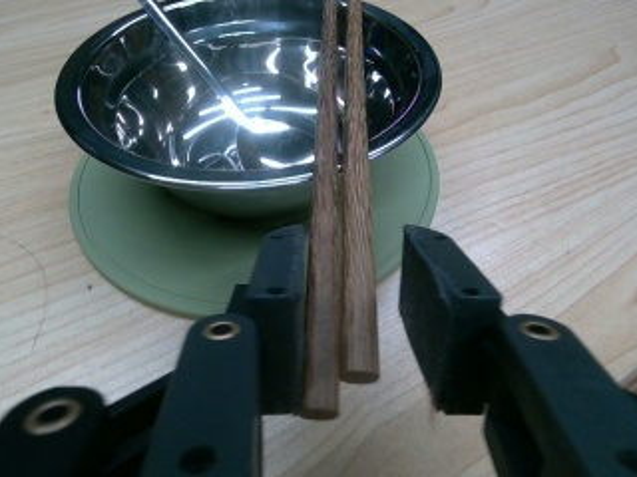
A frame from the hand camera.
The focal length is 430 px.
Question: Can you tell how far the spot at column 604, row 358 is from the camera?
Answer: 5.6 inches

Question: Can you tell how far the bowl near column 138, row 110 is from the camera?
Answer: 6.8 inches

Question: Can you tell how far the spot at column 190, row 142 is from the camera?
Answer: 7.2 inches

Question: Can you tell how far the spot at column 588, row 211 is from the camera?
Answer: 7.3 inches

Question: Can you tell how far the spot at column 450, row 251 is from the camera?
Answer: 3.5 inches

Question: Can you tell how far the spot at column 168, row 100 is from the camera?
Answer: 7.2 inches

